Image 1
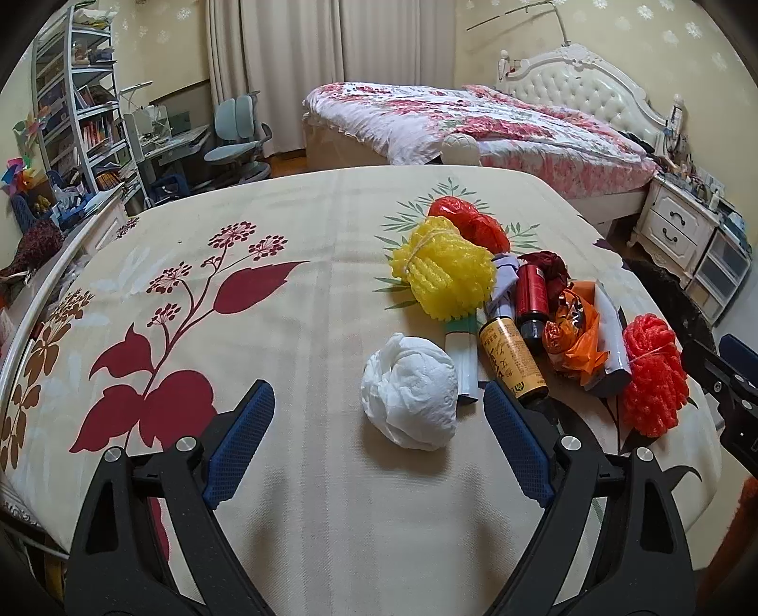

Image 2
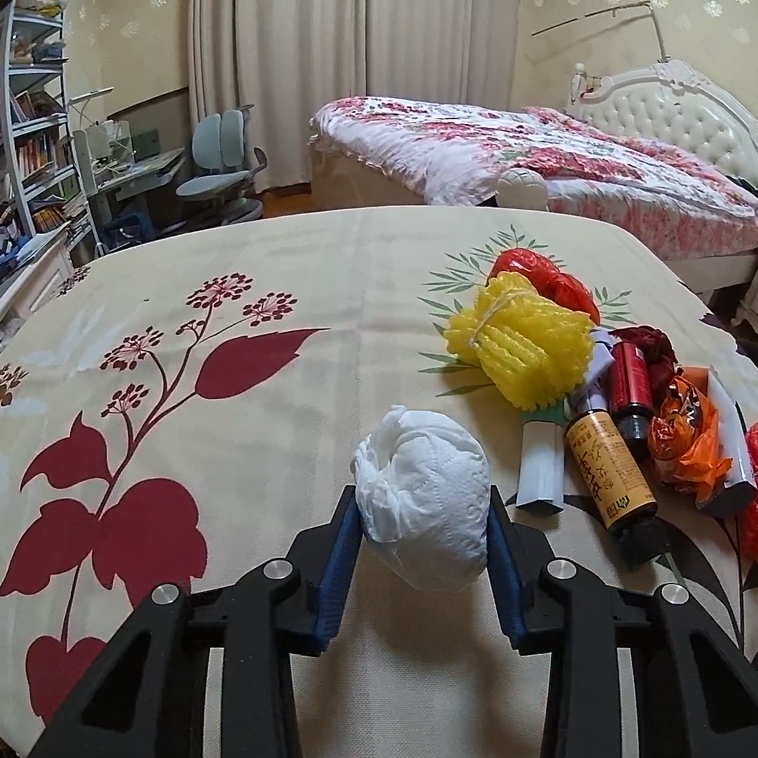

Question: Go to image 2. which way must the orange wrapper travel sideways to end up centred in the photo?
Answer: left

